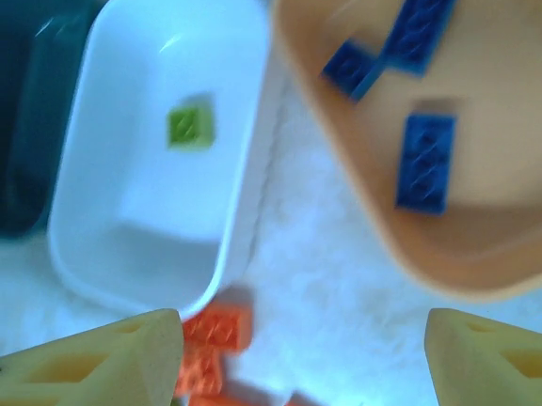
> If a vertical line swept across the image from right to left, which would it hit last: the orange brick at (222,326) or the small blue brick at (425,13)?
the orange brick
> In the camera's view, which way would the small blue brick at (425,13) need to slide to line up with the orange brick at (222,326): left or right?
left
> Swinging the camera left or right would put the blue lego at (425,160) closer to the centre of view. Which is it?
right
> To centre the blue lego at (425,160), which direction would be counterproductive to pan, right or left?
left
> A scanner reads this picture one horizontal line at a time, beginning with the bottom line. Which of the small blue brick at (425,13) or the orange brick at (222,326) does it reach first?
the orange brick
